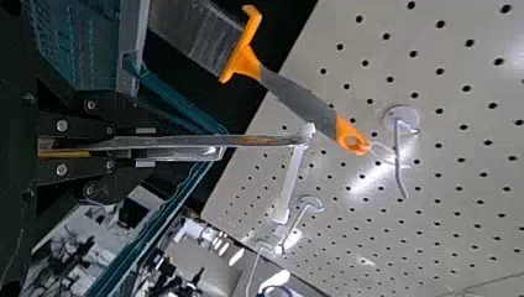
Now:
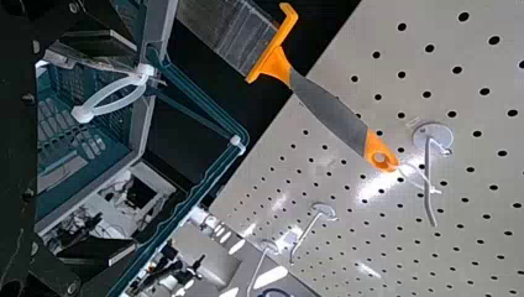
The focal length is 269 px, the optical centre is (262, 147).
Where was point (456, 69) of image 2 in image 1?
[412, 53]
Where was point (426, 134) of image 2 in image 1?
[395, 116]
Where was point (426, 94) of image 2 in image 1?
[389, 79]
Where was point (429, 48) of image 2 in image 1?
[385, 36]
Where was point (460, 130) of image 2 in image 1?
[424, 109]
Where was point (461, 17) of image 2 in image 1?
[409, 6]
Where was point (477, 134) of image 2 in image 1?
[439, 111]
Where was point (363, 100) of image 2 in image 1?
[334, 91]
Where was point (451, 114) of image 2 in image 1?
[414, 95]
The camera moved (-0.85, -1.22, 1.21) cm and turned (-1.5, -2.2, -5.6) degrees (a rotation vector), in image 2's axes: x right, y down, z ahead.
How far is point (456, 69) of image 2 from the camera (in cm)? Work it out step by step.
In image 1: (412, 53)
Lens distortion: small
With the camera's turn undone = (412, 53) rotated by (1.5, 2.2, 5.6) degrees = (436, 59)
Shift in x = 436 − 456 = -20 px
Pixels from centre = 436 − 262 = 174 px
Depth = (focal length × move right − pixels from centre × move ahead) / shift = (269 × (-0.85) − 174 × 1.21) / (-20) = (-228.65 − 210.54) / (-20) = -439.19 / (-20) = 22.0 cm
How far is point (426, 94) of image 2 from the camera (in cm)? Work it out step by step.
In image 1: (389, 79)
Lens distortion: small
With the camera's turn undone = (389, 79) rotated by (1.5, 2.2, 5.6) degrees = (409, 84)
Shift in x = 409 − 426 = -17 px
Pixels from centre = 409 − 262 = 147 px
Depth = (focal length × move right − pixels from centre × move ahead) / shift = (269 × (-0.85) − 147 × 1.21) / (-17) = (-228.65 − 177.87) / (-17) = -406.52 / (-17) = 23.9 cm
